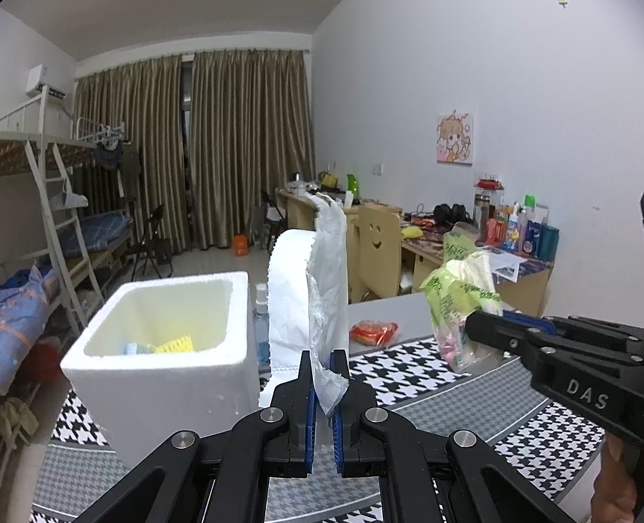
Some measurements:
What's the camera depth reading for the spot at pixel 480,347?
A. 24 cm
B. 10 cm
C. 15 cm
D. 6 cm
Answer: C.
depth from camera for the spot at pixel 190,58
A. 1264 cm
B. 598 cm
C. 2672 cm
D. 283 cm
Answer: D.
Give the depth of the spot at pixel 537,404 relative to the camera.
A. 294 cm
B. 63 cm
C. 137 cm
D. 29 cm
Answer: D.
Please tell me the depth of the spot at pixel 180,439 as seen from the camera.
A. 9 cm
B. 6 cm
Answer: B.
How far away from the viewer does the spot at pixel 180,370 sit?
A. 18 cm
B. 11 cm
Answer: A.
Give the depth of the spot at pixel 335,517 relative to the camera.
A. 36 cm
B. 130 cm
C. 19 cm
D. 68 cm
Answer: C.
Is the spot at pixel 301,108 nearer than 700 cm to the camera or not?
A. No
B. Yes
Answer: B.
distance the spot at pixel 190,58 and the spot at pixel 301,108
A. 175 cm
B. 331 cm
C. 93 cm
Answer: A.
